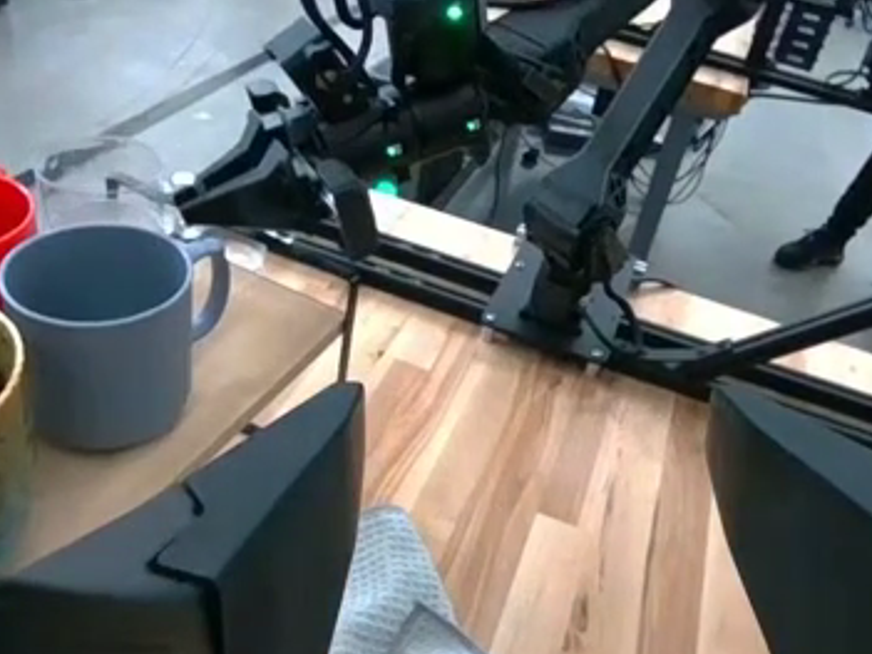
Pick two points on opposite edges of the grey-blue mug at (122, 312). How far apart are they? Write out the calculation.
Real size: about 11.3 cm
Edge pixels: (100, 224), (154, 436)
Size in pixels = sqrt((154 - 100)^2 + (436 - 224)^2) = 219 px
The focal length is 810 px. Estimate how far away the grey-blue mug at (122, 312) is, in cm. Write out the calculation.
Distance from the camera = focal length * real size / size in pixels = 810 * 11.3 / 219 = 41.8 cm
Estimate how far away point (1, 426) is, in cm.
27.9
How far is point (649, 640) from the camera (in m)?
0.551
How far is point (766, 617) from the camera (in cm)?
9.0
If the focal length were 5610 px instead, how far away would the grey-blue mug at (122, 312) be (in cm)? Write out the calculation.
Distance from the camera = focal length * real size / size in pixels = 5610 * 11.3 / 219 = 289.5 cm
